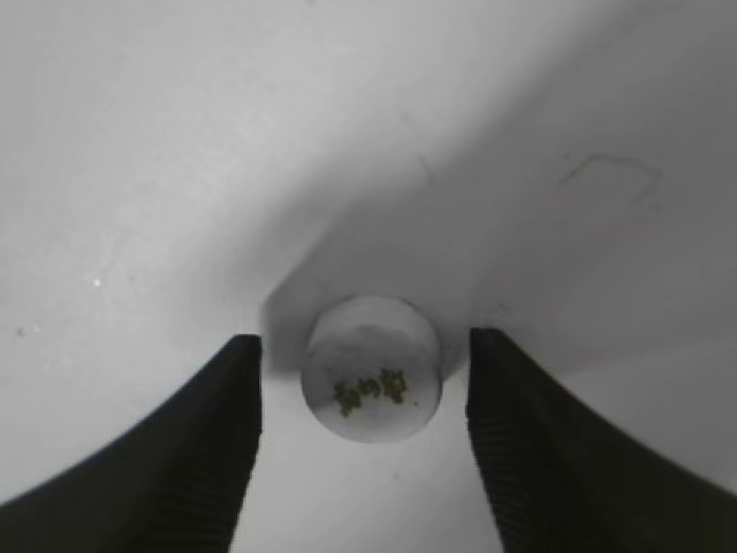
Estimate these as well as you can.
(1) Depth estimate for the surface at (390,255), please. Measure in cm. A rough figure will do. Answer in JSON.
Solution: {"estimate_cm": 12}
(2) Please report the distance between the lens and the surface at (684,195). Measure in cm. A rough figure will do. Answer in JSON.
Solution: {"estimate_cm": 10}
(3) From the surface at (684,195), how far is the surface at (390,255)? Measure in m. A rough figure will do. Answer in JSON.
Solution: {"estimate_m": 0.06}
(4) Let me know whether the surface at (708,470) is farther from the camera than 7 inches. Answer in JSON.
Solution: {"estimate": false}
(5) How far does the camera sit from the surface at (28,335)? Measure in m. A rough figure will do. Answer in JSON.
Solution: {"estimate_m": 0.13}
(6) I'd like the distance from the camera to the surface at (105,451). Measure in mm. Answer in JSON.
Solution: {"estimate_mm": 77}
